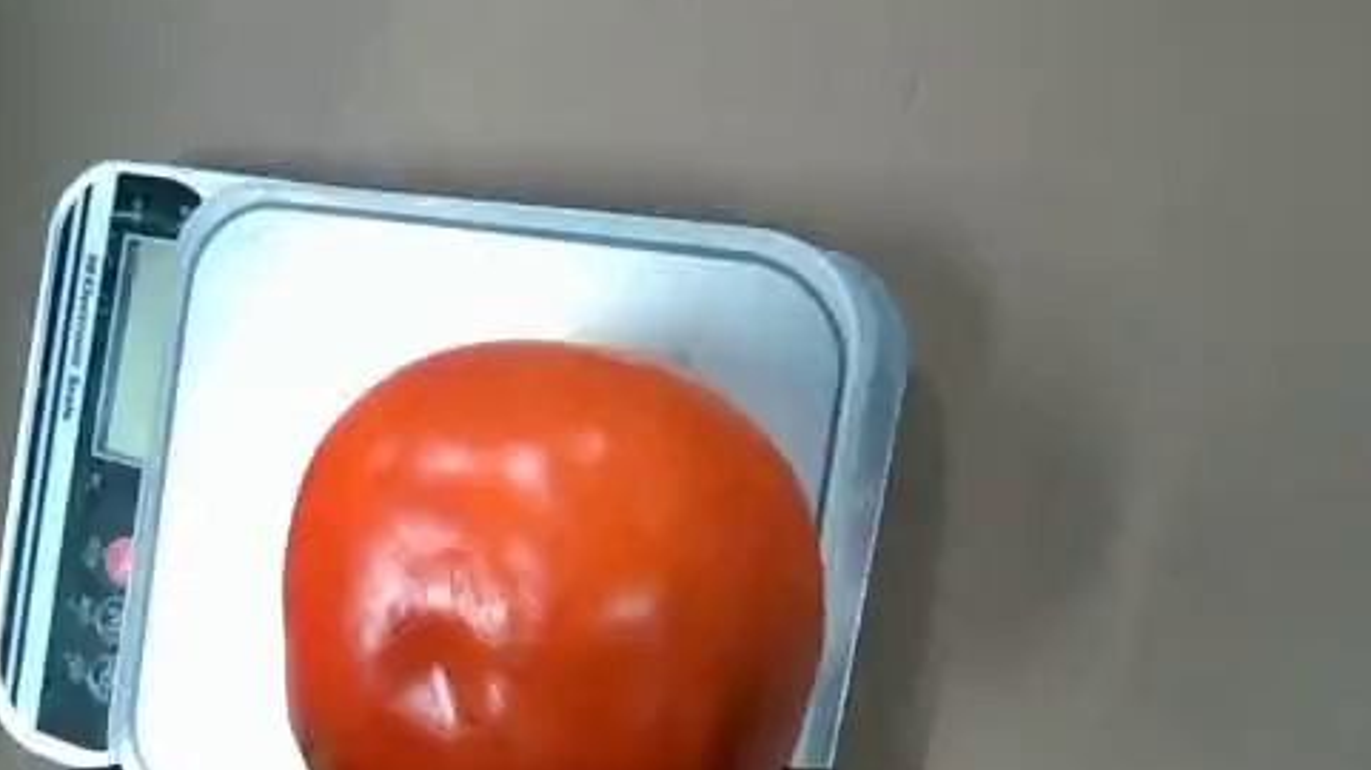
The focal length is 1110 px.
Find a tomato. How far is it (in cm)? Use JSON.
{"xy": [554, 566], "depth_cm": 14.5}
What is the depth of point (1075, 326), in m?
0.21
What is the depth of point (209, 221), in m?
0.24
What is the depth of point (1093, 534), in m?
0.21
